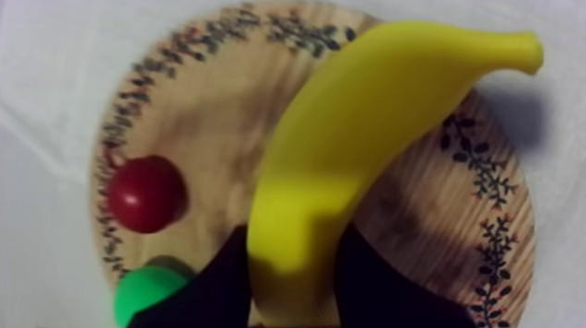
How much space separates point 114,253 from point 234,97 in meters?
0.17

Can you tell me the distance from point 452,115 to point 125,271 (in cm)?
27.3

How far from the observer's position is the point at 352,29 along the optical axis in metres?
0.18

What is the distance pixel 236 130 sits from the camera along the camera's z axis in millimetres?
228

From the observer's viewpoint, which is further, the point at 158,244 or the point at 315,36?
the point at 158,244

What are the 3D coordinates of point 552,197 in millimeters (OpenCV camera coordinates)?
(153, 19, 169)

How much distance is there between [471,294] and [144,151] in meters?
0.24

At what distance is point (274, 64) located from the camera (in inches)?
8.23

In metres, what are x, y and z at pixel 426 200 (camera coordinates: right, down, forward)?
(0.072, 0.020, 0.184)

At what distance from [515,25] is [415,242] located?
5.43 inches

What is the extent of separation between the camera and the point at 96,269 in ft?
0.97

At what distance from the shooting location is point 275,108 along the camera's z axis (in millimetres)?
215

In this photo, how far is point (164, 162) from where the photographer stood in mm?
232

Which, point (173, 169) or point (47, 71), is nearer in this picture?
point (173, 169)

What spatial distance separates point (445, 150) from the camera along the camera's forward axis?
175 millimetres

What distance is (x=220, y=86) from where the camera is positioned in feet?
0.73

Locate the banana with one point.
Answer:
[347,149]

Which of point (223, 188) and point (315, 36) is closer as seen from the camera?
point (315, 36)
